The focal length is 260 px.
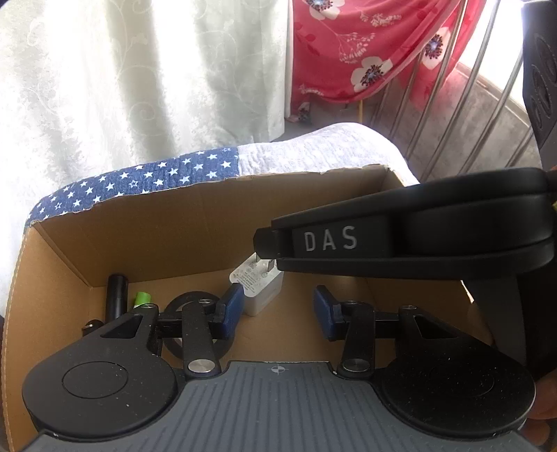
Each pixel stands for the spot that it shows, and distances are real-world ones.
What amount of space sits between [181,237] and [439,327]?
0.190 metres

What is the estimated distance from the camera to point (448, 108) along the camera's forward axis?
2.629 feet

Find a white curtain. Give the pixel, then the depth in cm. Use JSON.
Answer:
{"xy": [139, 70], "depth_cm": 53.0}

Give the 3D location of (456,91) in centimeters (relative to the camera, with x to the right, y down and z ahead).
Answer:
(68.4, -54.7, 73.5)

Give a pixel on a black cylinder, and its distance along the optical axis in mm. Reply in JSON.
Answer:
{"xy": [116, 296], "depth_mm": 205}

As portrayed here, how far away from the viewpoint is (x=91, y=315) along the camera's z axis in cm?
20.6

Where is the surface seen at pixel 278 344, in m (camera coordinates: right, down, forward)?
(-0.002, 0.098, 0.216)

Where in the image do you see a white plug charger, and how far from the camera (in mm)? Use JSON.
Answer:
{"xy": [257, 284], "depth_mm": 186}

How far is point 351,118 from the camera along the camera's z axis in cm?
115.0

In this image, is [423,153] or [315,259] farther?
[423,153]

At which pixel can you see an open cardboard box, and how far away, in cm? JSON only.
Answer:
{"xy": [173, 222], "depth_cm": 19.1}

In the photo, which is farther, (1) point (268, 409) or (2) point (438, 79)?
(2) point (438, 79)

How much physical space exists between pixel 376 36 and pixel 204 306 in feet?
3.731

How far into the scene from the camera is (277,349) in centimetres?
21.3

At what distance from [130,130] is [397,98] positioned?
1.101 meters

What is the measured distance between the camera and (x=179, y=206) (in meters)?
0.181

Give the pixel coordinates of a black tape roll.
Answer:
(178, 303)

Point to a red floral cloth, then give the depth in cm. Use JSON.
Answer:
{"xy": [366, 52], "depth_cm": 85.1}

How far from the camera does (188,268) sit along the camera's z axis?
23.9 cm

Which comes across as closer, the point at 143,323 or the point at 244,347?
the point at 143,323

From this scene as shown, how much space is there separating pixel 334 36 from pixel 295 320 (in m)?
1.130

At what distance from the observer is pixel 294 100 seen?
1162mm

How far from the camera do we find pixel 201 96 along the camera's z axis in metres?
0.774
